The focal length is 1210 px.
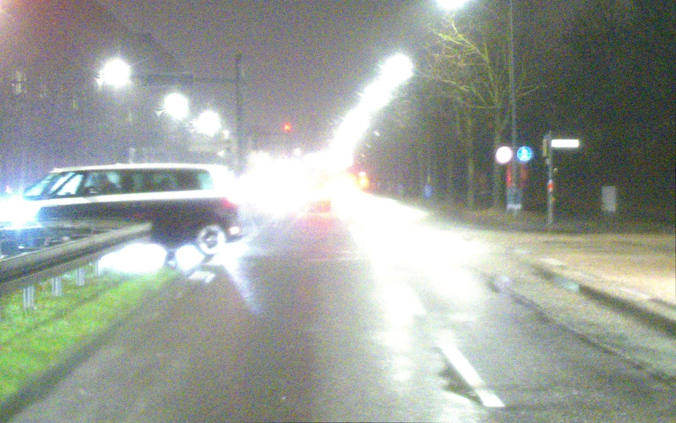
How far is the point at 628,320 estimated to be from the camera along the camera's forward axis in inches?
541

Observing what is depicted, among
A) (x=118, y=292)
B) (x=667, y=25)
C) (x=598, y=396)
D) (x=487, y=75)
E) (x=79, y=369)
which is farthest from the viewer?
(x=667, y=25)

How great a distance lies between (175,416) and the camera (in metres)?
8.22

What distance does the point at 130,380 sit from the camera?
9636mm

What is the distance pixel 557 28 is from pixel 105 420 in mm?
52805

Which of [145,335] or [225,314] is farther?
[225,314]

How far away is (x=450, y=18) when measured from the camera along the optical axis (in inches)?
2294

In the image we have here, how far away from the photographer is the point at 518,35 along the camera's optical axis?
5526 cm

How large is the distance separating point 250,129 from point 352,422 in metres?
37.9

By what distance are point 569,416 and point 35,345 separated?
175 inches

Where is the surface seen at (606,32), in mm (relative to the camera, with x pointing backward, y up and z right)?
(-74403, 10696, 16702)

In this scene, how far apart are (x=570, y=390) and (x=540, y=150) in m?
44.0

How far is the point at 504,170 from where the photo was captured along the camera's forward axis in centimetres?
5286

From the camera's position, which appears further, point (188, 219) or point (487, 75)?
point (487, 75)

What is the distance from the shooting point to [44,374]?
8968 millimetres

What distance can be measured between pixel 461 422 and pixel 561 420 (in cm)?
69

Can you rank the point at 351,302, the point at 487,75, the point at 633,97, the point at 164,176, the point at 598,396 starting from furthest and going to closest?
the point at 633,97 > the point at 487,75 > the point at 164,176 > the point at 351,302 > the point at 598,396

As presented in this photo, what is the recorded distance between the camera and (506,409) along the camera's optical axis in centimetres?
840

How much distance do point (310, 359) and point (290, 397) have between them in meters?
1.94

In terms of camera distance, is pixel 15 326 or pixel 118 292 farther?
pixel 118 292

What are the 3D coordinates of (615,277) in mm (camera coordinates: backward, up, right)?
(-19479, -1124, 4517)

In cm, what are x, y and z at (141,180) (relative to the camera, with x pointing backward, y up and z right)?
(-2338, 52, -377)

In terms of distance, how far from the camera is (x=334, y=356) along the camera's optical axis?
1096cm
